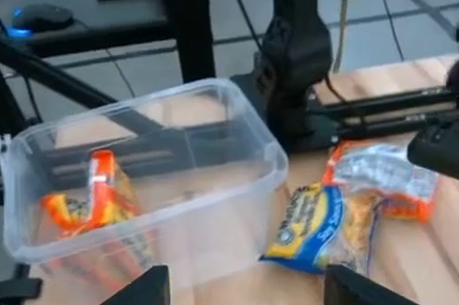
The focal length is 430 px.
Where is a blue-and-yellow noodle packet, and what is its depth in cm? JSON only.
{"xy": [327, 229], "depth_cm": 44.9}
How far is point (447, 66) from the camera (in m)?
0.714
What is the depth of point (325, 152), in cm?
59.9
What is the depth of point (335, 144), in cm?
58.8
